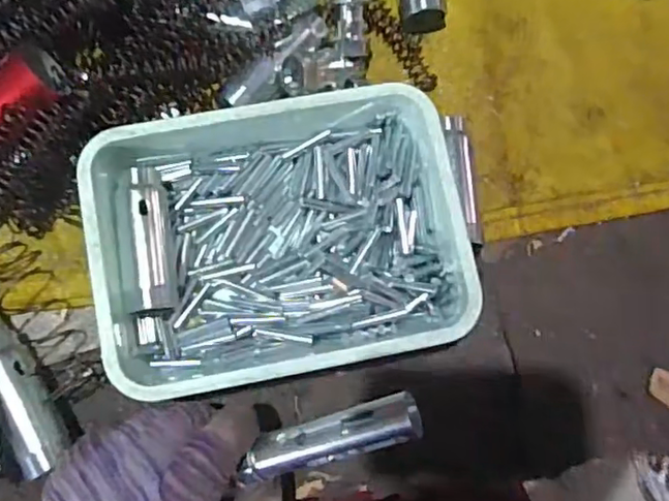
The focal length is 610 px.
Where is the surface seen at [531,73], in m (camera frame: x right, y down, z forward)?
(0.111, -0.101, 0.356)

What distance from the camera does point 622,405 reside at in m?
0.339

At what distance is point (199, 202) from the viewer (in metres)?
0.308

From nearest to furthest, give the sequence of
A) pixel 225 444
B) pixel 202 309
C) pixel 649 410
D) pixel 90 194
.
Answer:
pixel 225 444
pixel 90 194
pixel 202 309
pixel 649 410

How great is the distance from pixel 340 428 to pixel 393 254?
0.096 meters

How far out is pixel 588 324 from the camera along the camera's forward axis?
0.342 metres

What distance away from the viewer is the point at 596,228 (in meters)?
0.348

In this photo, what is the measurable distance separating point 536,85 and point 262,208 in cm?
17.2

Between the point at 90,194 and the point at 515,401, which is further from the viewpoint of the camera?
the point at 515,401

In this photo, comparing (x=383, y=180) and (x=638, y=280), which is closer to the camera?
(x=383, y=180)

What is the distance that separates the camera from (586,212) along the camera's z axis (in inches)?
13.61

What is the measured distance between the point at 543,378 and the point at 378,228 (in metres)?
0.119

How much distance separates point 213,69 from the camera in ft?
1.015

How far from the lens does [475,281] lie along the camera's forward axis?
0.287 m

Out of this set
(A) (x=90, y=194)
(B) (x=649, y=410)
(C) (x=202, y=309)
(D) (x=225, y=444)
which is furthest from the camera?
(B) (x=649, y=410)

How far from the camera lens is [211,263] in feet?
1.008

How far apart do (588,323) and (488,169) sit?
0.098 m

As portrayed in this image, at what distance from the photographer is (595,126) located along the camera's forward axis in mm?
357

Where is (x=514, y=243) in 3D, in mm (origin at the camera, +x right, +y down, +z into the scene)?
(95, -4, 337)

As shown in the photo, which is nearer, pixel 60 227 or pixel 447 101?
pixel 60 227

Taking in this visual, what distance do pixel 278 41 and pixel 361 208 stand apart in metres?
0.096

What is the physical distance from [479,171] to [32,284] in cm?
24.1

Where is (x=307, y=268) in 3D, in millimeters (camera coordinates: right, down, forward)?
(-14, 9, 310)
